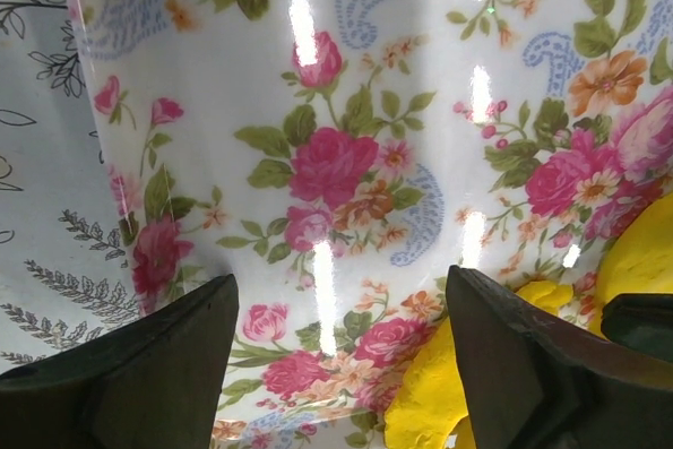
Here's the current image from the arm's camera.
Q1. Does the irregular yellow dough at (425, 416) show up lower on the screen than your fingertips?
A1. Yes

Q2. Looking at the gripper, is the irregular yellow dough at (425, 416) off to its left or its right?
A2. Right

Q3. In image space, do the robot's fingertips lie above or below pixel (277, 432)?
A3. Above

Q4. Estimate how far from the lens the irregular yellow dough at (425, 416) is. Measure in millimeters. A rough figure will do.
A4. About 194 mm

